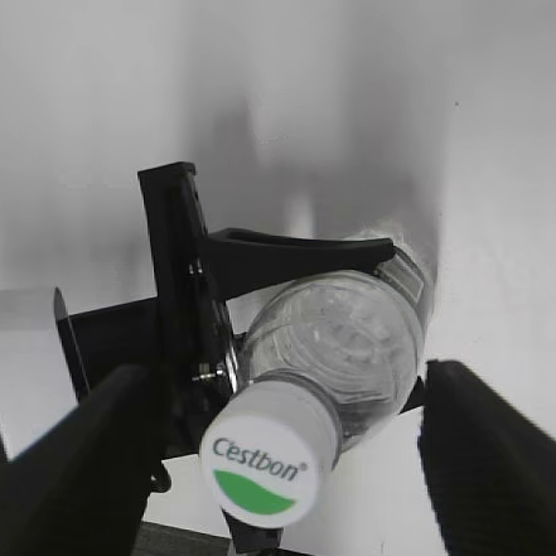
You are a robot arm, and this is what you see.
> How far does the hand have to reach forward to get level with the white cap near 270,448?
0.023 m
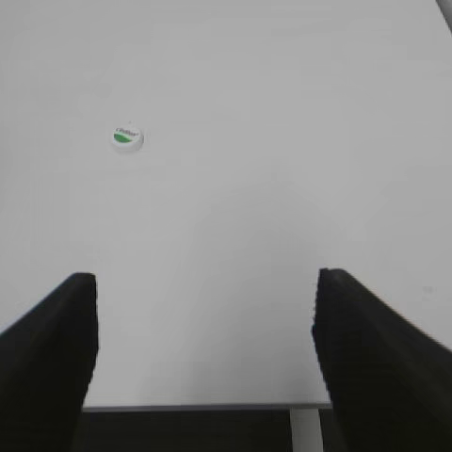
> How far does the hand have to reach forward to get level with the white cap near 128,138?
0.345 m
